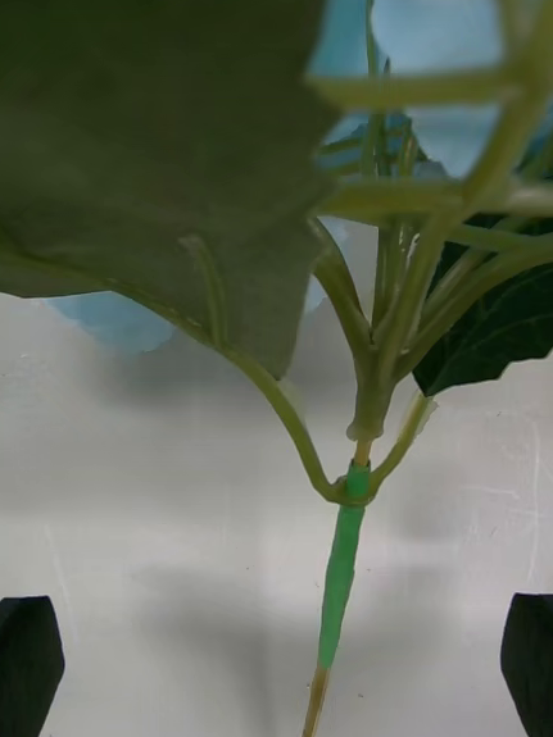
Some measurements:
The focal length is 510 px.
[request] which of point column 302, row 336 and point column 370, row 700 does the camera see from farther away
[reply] Point column 370, row 700
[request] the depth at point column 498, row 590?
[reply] 12.4 cm
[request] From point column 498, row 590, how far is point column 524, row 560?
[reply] 1.0 cm
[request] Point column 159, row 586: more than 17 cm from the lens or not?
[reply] No
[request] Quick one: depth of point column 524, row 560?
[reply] 12.2 cm
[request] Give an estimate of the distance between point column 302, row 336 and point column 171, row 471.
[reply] 4.6 cm
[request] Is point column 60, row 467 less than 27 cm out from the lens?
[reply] Yes
